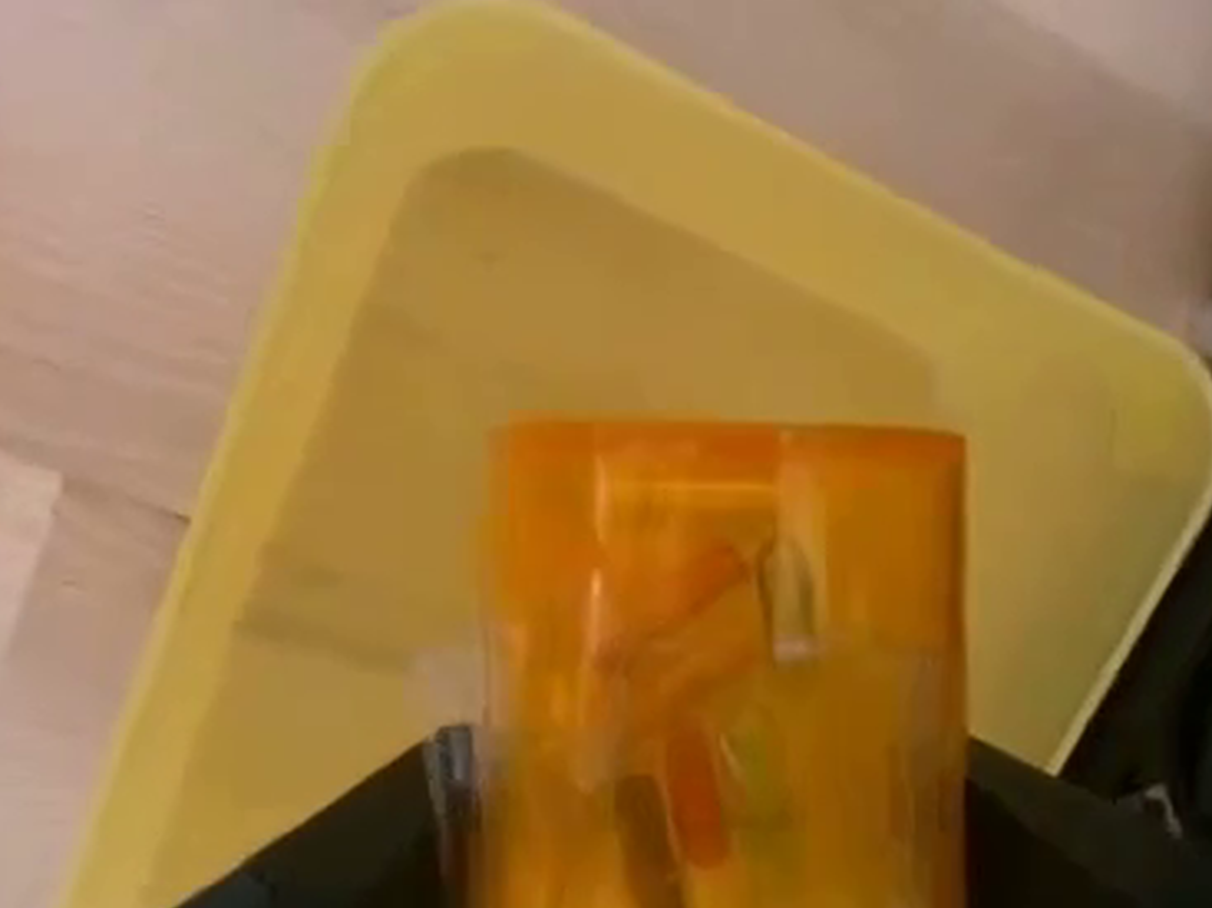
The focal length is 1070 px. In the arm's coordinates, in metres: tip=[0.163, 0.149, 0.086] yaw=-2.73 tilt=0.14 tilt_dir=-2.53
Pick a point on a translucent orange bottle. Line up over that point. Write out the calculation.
Translucent orange bottle: pixel (721, 747)
Going straight down, the gripper lands at: (714, 766)
Gap right in the picture ~ -0.003 m
Gap up in the picture ~ 0.012 m
Picture right, in the arm's axes = (cos(yaw), sin(yaw)) = (cos(-2.73), sin(-2.73)) = (-0.916, -0.400)
Picture up, in the arm's axes = (-sin(yaw), cos(yaw)) = (0.400, -0.916)
Move = gap right * picture right + gap up * picture up = -0.003 * (-0.916, -0.400) + 0.012 * (0.400, -0.916) = (0.008, -0.010) m
New position = tip + move = (0.163, 0.149) + (0.008, -0.010) = (0.171, 0.139) m
Distance to move = sqrt(0.008**2 + (-0.010)**2) = 0.013 m
Lined up already (within 0.02 m)? 0.013 < 0.02, so yes
